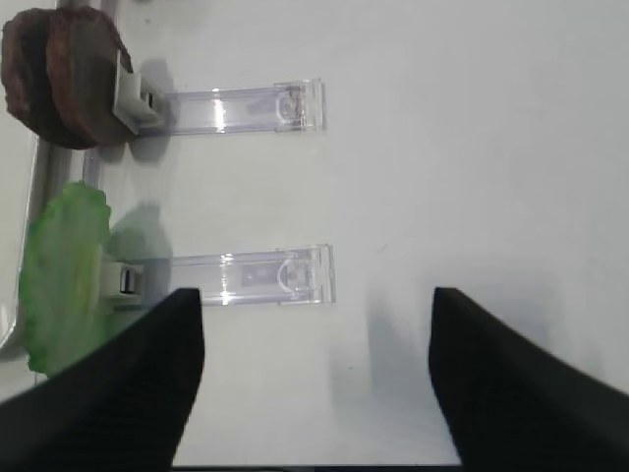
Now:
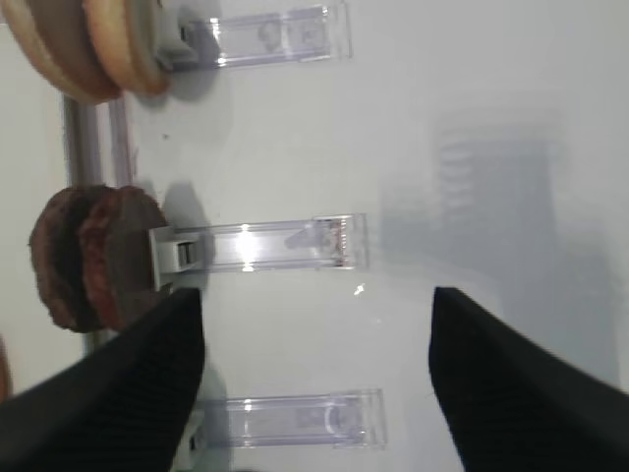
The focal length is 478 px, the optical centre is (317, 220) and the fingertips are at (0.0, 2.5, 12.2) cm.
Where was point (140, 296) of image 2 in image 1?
[96, 101]
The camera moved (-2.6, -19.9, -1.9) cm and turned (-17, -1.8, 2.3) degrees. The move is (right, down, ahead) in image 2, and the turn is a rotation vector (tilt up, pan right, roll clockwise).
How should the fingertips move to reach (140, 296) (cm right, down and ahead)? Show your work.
Same point in image 1: (96, 101)
Lens distortion: small
Without the rotation = (96, 101) rotated by (17, 1.8, -2.3) degrees = (79, -53)
Disparity in y = -53 - 296 = -349 px
Pixels from centre = -53 - 220 = -273 px
Depth = (focal length * move down - pixels from centre * move ahead) / disparity = (478 * (-19.9) - (-273) * (-1.9)) / (-349) = (-9512.2 - 518.7) / (-349) = -10030.9 / (-349) = 28.7 cm
Right of the camera = (x - centre x) * depth / focal length = (140 - 317) * 28.7 / 478 = -10.6 cm
Down from the camera = (y - centre y) * depth / focal length = (296 - 220) * 28.7 / 478 = 4.6 cm
From the fingertips = (right, down, depth) - fingertips = (-10.6, 4.6, 28.7) - (0.0, 2.5, 12.2) = (-10.6, 2.1, 16.5) cm
Between the fingers? no
